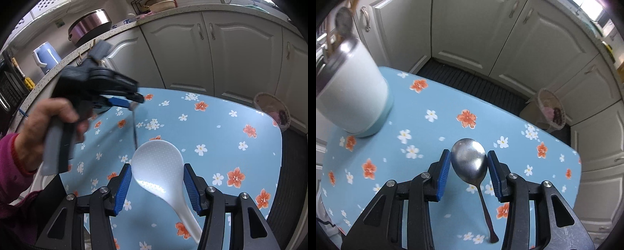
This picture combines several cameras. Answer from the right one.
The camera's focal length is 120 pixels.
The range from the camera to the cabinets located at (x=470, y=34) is 52.4 cm.
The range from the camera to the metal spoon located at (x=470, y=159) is 11.4 cm.
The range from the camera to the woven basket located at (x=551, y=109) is 65.5 cm.
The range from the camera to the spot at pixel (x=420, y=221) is 4.2 cm.
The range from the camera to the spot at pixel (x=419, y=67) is 68.2 cm.
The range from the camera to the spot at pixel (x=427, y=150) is 14.8 cm.
